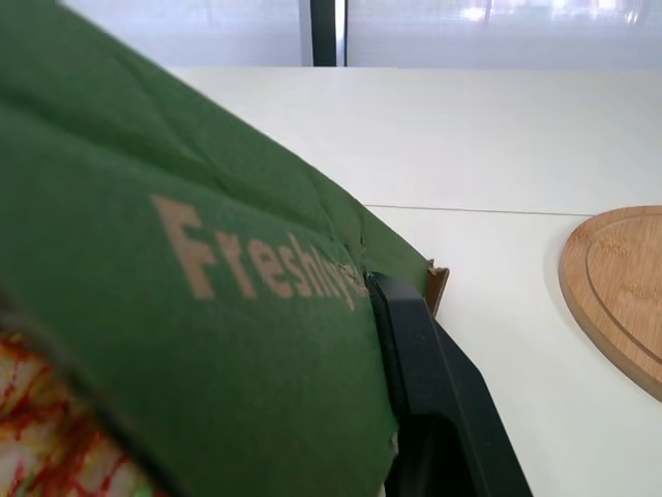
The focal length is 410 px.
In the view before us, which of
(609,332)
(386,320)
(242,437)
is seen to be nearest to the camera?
(242,437)

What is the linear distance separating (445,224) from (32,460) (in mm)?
272

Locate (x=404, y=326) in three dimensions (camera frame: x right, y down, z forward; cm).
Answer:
(1.2, 1.3, 6.9)

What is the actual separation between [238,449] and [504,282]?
0.24 meters

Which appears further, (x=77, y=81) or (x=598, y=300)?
(x=598, y=300)

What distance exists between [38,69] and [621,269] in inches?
11.54

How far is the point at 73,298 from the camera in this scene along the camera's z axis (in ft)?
0.14

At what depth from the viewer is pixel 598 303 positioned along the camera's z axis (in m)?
0.23

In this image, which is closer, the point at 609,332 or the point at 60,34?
the point at 60,34

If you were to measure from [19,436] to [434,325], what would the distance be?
191 millimetres

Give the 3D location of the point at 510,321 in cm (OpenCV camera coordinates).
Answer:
(10.3, 4.2, 23.5)

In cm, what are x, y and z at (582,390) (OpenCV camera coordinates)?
(12.4, 7.1, 20.0)

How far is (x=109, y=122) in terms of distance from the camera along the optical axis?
6.2cm

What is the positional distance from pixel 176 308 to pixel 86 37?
5.3cm

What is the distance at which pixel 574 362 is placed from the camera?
213mm

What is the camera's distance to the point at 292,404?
0.190 feet

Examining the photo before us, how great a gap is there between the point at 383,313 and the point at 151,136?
0.05 metres

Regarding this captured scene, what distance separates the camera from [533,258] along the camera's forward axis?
10.82 inches

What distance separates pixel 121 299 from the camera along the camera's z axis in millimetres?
47

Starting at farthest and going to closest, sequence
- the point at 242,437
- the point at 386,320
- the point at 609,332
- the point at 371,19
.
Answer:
1. the point at 371,19
2. the point at 609,332
3. the point at 386,320
4. the point at 242,437

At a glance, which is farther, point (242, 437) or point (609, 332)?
point (609, 332)

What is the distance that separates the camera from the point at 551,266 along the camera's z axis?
0.882 ft

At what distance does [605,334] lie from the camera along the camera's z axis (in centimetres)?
21.5
